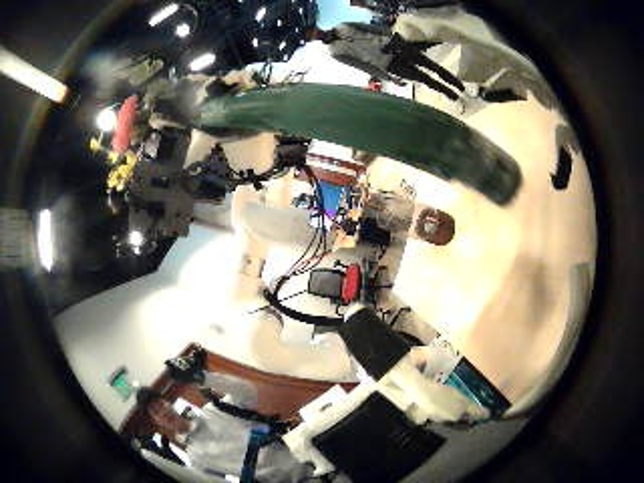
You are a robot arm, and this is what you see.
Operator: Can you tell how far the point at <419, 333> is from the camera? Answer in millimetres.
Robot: approx. 1113 mm
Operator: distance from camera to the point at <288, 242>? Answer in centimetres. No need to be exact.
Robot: approx. 256 cm
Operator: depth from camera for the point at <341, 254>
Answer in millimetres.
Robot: approx. 2761 mm
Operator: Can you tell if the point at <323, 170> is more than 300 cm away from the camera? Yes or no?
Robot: yes
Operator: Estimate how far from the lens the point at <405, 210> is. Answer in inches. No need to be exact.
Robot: approx. 15 in
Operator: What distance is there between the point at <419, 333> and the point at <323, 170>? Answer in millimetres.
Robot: approx. 4221 mm
